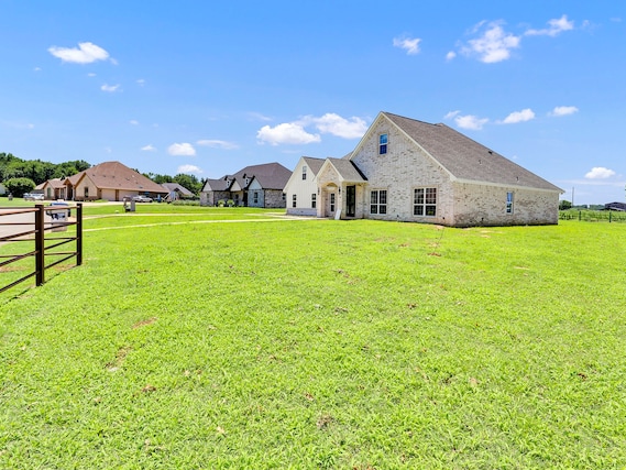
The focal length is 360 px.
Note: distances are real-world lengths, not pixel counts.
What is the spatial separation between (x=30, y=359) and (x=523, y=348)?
589 centimetres

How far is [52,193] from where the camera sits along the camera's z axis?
72.4 meters

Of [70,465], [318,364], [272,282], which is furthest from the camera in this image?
[272,282]

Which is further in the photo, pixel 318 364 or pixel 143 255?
pixel 143 255

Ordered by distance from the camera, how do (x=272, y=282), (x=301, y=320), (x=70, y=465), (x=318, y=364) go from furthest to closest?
(x=272, y=282)
(x=301, y=320)
(x=318, y=364)
(x=70, y=465)

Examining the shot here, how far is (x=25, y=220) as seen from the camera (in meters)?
23.7

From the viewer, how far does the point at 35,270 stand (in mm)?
7421

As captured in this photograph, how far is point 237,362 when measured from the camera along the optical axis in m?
4.06

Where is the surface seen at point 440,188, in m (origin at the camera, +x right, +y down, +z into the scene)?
(7.66, -2.76, 21.31)

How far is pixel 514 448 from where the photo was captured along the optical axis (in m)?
2.88

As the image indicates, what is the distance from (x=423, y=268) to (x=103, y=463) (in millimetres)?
7089

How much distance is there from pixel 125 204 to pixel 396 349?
3315 cm

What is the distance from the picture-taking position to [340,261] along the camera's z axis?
8.88 meters

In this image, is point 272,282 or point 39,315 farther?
point 272,282

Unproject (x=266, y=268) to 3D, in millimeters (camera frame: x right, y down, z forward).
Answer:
(-1043, 750, 8114)

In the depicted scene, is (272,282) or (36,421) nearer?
(36,421)

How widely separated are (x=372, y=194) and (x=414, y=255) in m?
16.2

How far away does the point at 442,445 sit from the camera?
290cm

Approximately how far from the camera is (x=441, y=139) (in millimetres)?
25802

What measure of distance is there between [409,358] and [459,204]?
18.5 meters

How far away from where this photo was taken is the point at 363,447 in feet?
9.41

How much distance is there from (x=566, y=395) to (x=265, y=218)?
23.6 m

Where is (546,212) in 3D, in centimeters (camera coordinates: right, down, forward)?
(1847, -174, 2806)
